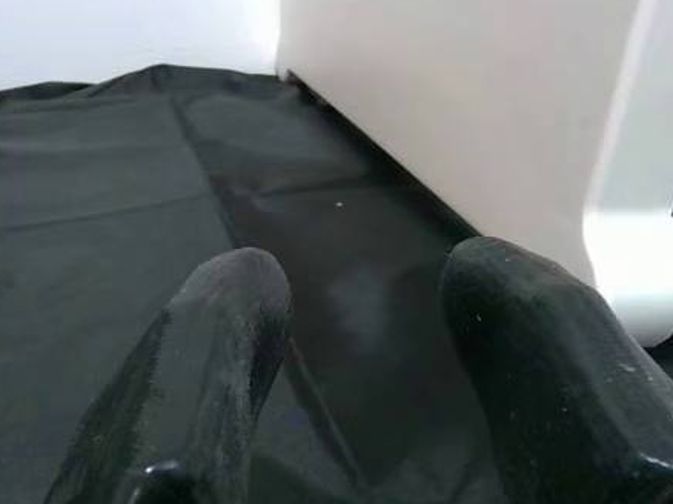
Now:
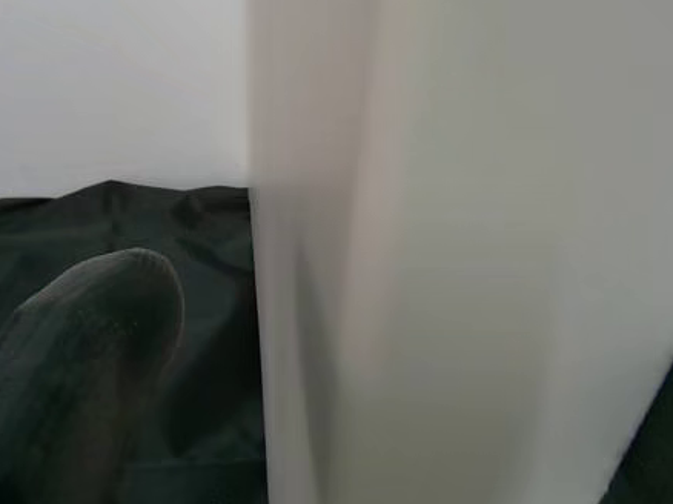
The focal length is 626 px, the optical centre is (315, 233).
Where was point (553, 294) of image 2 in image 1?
out of view
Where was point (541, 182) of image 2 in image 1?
out of view
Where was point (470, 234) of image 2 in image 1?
out of view
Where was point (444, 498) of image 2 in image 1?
out of view
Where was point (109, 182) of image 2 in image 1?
[158, 65]
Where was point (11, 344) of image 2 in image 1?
on the gripper
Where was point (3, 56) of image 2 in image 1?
out of view
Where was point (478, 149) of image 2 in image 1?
out of view
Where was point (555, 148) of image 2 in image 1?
out of view
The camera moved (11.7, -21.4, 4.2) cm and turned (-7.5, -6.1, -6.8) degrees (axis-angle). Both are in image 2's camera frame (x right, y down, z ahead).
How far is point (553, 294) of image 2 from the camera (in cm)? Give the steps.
Same point in image 1: out of view, so can't triangulate
Estimated depth ≈ 6.2 cm
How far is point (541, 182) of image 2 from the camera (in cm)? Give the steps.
Same point in image 1: out of view, so can't triangulate
Estimated depth ≈ 5.7 cm
